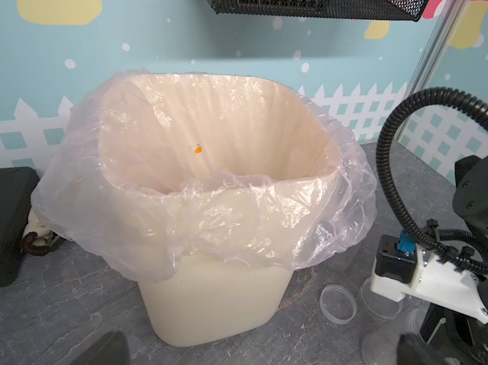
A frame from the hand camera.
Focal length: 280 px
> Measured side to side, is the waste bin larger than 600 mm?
No
